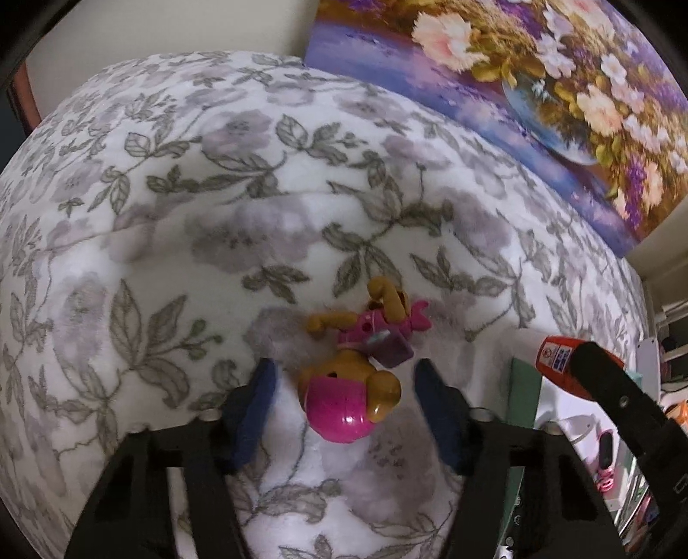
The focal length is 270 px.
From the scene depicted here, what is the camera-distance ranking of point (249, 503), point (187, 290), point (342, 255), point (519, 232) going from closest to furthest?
point (249, 503), point (187, 290), point (342, 255), point (519, 232)

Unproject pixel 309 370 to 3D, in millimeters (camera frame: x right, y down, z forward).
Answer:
(-16, 41, 115)

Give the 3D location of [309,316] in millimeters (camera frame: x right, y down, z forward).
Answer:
(-18, 20, 140)

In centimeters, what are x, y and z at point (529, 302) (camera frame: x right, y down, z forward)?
(15.2, 1.7, 17.9)

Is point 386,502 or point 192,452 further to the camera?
point 386,502

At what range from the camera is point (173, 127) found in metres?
0.18

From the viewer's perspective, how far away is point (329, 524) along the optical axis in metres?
0.10

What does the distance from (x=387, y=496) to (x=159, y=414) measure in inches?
5.21

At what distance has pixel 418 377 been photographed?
10.2cm

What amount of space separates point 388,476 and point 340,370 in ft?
0.25

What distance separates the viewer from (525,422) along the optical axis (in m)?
0.12

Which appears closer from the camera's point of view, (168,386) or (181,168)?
(168,386)

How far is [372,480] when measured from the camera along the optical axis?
11.2 centimetres

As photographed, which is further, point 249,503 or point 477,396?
point 477,396

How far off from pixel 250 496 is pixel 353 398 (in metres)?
0.08

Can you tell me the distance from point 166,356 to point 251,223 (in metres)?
0.09

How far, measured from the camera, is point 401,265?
6.44 inches

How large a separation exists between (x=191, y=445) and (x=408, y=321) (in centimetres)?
9.9

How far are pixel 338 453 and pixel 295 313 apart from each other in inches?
3.09

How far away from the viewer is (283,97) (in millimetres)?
214

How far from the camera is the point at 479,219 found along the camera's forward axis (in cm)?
18.3

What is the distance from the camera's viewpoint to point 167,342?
11.7cm

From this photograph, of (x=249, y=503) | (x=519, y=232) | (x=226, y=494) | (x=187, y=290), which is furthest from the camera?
(x=519, y=232)
